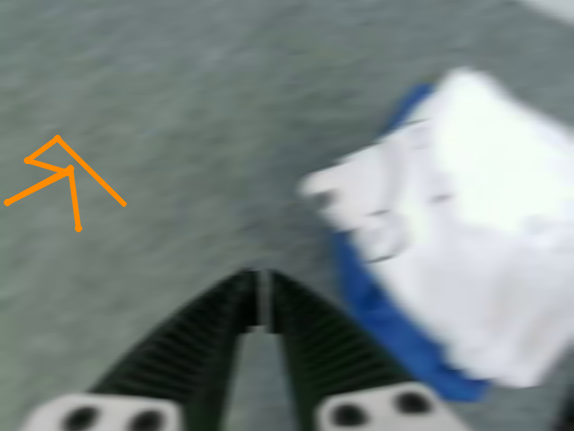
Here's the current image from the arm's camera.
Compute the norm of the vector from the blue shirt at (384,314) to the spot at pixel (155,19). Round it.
27 cm

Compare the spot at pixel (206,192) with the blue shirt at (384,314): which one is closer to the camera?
the blue shirt at (384,314)

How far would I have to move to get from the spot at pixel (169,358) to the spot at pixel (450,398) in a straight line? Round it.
20 cm

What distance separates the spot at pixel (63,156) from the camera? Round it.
30 cm

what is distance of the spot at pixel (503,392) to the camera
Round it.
24 cm

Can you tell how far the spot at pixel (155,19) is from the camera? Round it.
32 cm

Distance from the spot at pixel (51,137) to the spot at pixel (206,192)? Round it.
12 cm

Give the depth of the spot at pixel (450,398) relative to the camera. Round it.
24 cm

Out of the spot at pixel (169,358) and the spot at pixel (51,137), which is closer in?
the spot at pixel (169,358)

